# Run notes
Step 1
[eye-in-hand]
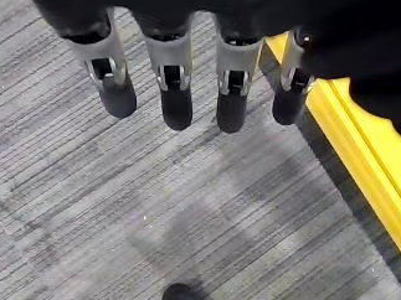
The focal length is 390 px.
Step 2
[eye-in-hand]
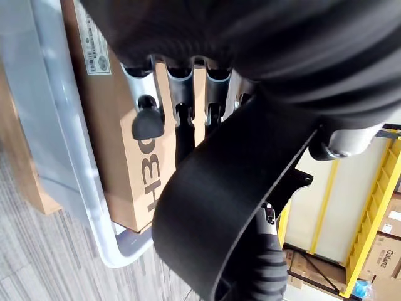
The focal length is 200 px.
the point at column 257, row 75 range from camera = 0.066 meters
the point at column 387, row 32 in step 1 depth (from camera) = 0.064 meters
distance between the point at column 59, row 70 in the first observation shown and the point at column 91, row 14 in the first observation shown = 0.573 meters
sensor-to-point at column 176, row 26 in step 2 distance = 0.064 meters
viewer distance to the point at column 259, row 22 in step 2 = 0.051 meters
